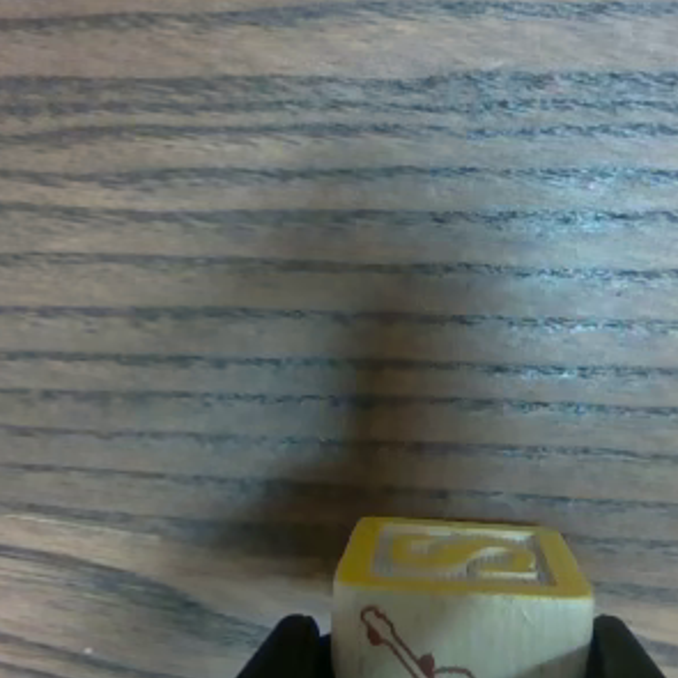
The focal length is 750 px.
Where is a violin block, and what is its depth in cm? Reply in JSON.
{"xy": [463, 596], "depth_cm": 8.2}
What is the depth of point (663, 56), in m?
0.11
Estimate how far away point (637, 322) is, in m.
0.12
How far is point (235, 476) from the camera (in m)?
0.12
